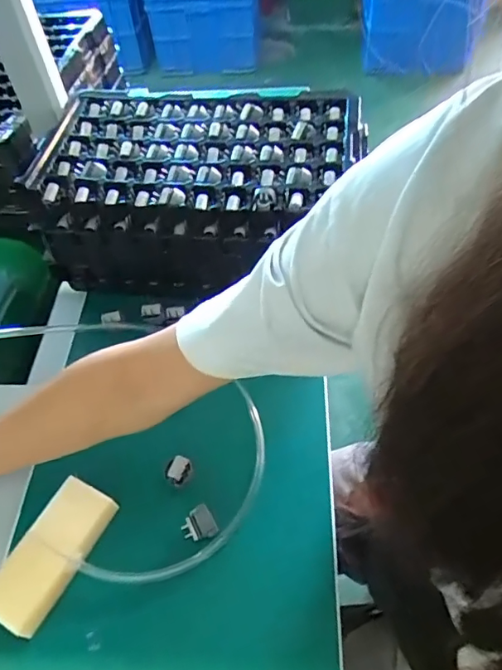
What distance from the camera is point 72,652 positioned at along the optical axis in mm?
402

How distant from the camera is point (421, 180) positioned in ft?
0.80

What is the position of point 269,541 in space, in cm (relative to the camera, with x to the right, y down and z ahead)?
(1.7, 18.9, 45.5)

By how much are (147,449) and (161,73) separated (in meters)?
1.89

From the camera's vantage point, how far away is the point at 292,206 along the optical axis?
49.4 cm

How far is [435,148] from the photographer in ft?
0.78

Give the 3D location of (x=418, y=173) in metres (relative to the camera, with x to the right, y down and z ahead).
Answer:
(0.081, -0.078, 0.241)

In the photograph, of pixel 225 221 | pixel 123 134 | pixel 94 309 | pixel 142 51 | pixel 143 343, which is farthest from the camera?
pixel 142 51

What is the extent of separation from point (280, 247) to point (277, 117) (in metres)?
0.32

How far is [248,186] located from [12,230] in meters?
0.39

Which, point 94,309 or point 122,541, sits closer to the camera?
point 122,541

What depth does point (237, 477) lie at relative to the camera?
1.556 feet

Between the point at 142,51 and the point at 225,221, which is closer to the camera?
the point at 225,221

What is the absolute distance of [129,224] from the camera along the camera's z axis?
20.80 inches

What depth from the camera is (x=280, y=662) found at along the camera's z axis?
0.40 meters

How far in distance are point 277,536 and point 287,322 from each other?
239mm

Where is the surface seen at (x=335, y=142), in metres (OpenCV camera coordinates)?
(0.088, -0.202, 0.523)

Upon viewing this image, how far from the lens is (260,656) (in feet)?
1.34

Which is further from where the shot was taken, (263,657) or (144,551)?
(144,551)

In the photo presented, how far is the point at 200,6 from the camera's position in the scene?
1796mm

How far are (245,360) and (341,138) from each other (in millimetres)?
334

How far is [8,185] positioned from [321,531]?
1.872 feet

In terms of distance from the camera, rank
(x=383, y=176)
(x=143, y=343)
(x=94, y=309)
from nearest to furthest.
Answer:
(x=383, y=176)
(x=143, y=343)
(x=94, y=309)
